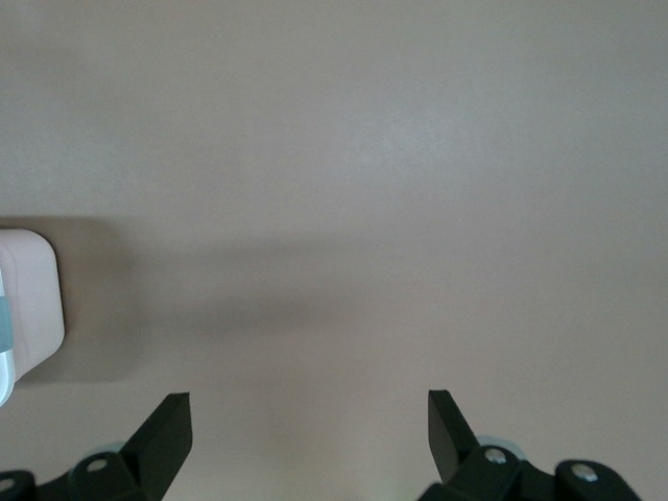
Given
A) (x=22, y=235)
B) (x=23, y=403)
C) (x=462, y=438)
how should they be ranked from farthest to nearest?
1. (x=23, y=403)
2. (x=22, y=235)
3. (x=462, y=438)

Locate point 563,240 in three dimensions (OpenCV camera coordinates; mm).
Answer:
(322, -16, 571)

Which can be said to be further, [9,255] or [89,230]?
[89,230]

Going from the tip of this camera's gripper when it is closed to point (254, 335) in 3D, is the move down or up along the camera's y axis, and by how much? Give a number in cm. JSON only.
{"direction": "down", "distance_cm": 6.5}

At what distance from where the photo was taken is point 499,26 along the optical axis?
0.526 metres

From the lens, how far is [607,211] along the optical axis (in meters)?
0.562

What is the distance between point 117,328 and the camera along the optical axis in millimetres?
609

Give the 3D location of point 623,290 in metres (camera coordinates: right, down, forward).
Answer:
(0.417, 0.056, 0.581)

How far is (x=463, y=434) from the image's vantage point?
4.52 inches

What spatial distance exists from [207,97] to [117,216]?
8.45 inches

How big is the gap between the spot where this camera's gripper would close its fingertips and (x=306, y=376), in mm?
471

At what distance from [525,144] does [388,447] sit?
49.4 cm

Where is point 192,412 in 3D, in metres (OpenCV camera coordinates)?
(-0.225, 0.252, 0.629)

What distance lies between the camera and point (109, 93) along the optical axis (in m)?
0.552

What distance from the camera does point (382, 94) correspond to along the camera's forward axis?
0.544 meters

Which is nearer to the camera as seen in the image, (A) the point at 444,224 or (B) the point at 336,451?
(A) the point at 444,224

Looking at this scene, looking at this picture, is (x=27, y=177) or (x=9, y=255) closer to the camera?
(x=9, y=255)

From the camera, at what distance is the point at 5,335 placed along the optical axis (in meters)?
0.468

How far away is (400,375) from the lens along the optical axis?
0.611 m

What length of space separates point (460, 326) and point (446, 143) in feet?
0.867

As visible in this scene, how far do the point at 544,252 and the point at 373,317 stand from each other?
263mm

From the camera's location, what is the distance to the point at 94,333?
61.1 cm

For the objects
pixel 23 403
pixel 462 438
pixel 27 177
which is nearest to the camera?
pixel 462 438

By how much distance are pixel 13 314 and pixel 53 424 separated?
0.861 feet

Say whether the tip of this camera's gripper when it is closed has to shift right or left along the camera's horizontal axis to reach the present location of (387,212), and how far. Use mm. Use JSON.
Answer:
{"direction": "right", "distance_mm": 83}

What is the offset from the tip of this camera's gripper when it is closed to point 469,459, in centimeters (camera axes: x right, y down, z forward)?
(4.7, -0.3, -5.5)

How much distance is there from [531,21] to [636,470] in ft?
2.254
